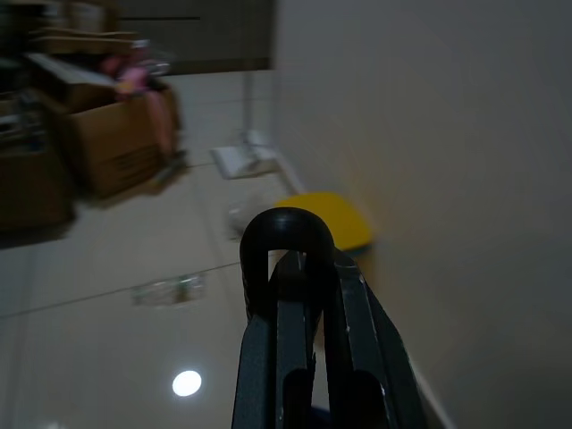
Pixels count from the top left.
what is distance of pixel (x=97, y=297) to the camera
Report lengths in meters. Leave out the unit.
0.965
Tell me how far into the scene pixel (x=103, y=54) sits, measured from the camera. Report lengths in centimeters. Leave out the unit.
111.6
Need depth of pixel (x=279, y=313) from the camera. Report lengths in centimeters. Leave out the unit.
7.7
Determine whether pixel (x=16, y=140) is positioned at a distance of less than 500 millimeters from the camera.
no
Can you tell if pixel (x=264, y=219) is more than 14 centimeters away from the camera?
no
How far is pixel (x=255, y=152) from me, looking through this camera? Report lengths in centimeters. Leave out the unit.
137.9
